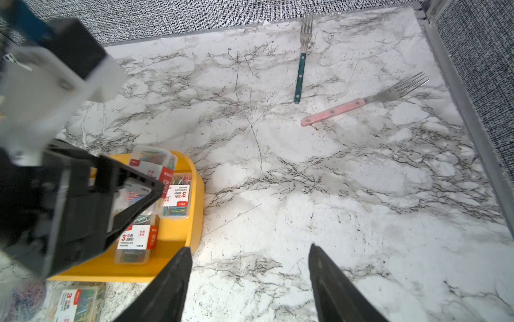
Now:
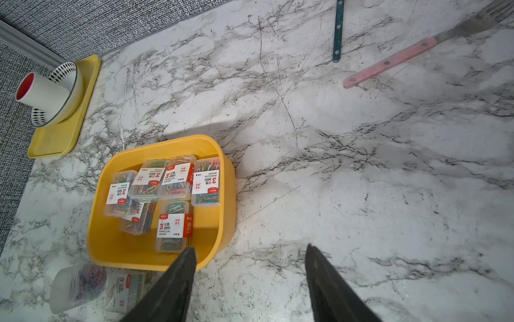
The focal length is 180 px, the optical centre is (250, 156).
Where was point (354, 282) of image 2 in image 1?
[299, 287]
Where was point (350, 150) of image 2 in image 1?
[302, 177]
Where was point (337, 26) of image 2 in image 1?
[299, 75]
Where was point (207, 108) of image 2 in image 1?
[182, 124]
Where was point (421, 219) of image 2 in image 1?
[348, 234]
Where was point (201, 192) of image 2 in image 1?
[170, 205]
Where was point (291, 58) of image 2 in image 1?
[262, 93]
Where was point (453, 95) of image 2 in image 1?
[373, 143]
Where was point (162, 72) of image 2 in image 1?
[138, 82]
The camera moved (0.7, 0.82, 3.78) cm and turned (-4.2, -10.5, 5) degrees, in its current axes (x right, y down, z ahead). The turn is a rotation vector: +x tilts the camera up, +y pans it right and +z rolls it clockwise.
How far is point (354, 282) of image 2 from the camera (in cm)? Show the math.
In image 1: (299, 287)
Lens distortion: small, but non-square pixels can throw off triangulation
Depth by eye ≈ 20.7 cm
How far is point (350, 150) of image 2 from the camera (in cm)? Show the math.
In image 1: (302, 177)
Lens distortion: small
Without the rotation = (302, 177) rotated by (4.2, 10.5, -5) degrees = (341, 158)
Parallax in x = 341 − 350 = -9 px, too small to triangulate
Depth by eye ≈ 24.8 cm
